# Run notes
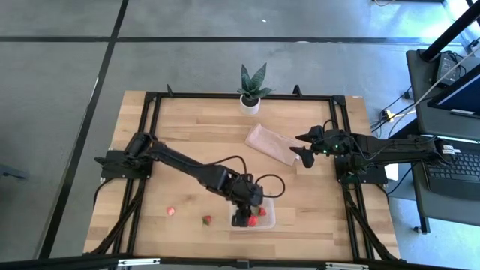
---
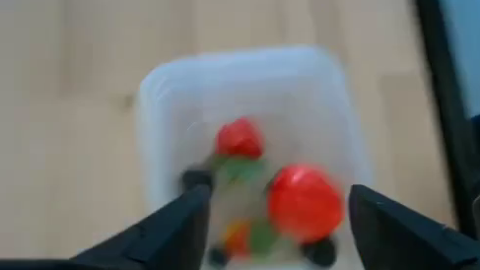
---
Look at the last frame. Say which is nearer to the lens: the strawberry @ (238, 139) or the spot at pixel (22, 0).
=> The strawberry @ (238, 139) is closer.
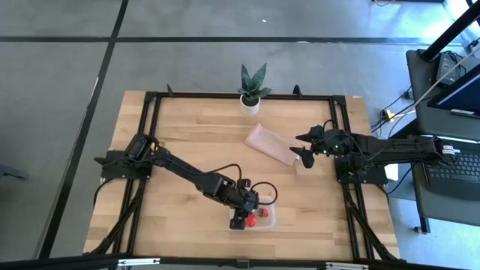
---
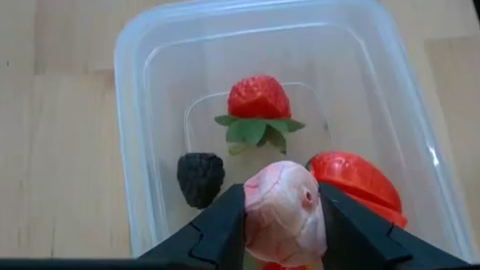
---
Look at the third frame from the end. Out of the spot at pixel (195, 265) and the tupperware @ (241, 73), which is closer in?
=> Pretty sure it's the spot at pixel (195, 265).
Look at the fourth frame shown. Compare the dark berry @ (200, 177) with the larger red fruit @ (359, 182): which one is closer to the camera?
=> The larger red fruit, it seems.
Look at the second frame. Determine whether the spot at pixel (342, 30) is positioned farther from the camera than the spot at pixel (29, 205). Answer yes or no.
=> Yes.
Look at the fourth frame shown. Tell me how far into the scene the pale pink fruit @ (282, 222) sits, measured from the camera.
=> The depth is 9.4 centimetres.
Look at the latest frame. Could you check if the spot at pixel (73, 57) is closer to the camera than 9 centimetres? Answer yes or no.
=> No.
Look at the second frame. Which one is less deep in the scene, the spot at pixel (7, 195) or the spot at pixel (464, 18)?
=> The nearer one is the spot at pixel (7, 195).
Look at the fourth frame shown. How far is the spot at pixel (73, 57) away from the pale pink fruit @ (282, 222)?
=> I'd say 16.3 centimetres.
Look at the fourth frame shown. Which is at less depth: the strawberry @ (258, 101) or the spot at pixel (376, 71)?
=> It looks like the strawberry @ (258, 101) is nearer.
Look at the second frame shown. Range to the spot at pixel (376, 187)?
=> Depth: 23.5 centimetres.
